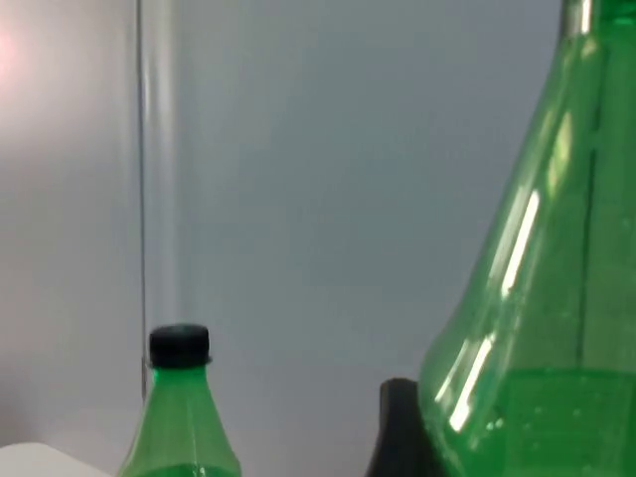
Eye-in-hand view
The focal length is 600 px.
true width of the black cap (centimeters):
3
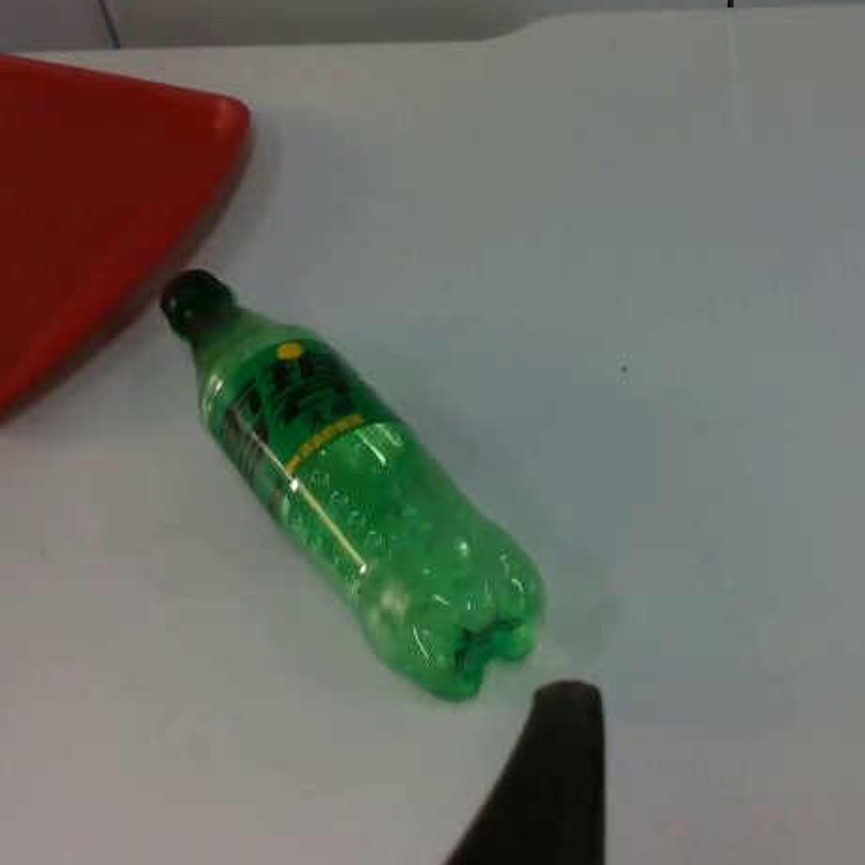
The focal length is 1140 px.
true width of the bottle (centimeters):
6
